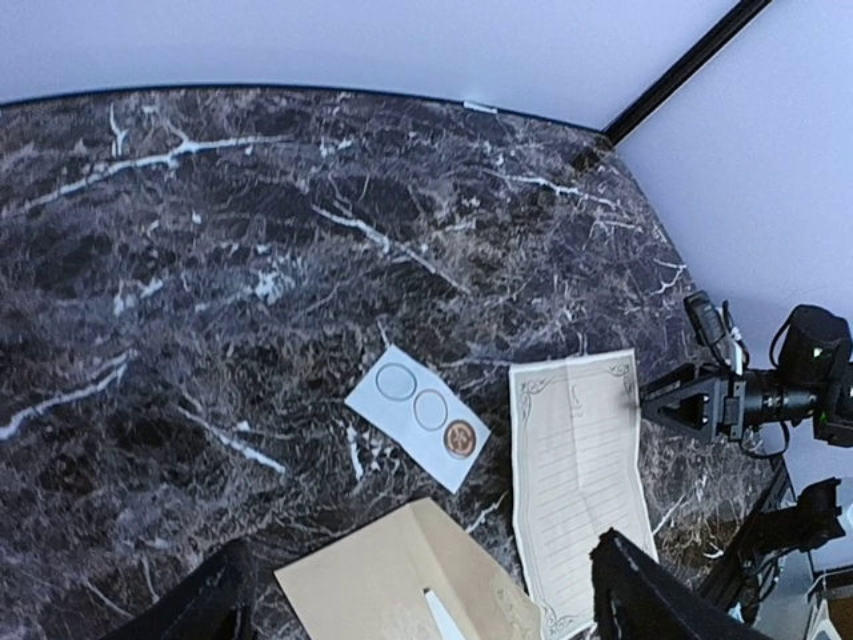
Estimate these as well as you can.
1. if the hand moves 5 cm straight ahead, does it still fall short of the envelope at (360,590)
yep
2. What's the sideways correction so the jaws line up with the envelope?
left: 4.0 cm
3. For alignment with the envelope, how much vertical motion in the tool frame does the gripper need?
down: 19.2 cm
